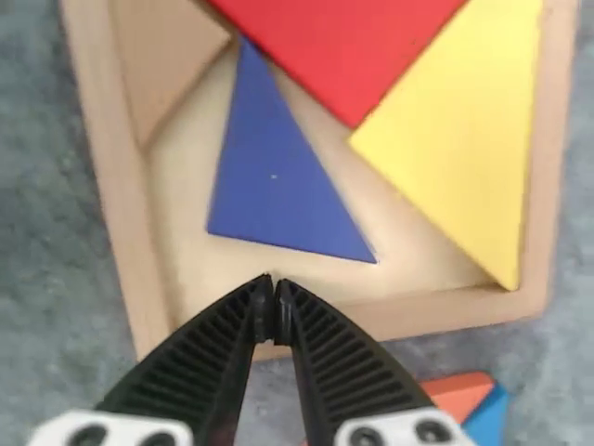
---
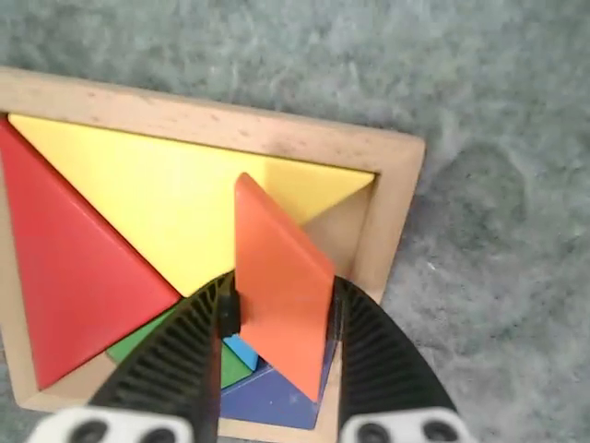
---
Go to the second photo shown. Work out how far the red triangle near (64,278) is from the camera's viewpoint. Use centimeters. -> Roughly 12.7cm.
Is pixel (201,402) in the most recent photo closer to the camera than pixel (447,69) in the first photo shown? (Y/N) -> Y.
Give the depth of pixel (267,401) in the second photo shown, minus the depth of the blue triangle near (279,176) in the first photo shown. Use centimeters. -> 3.4cm.
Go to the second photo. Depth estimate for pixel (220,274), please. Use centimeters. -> Roughly 12.5cm.
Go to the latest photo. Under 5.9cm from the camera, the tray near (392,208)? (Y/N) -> N.
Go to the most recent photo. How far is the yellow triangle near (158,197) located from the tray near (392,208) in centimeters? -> Roughly 6.5cm.
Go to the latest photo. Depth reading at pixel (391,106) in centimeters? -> Roughly 11.2cm.
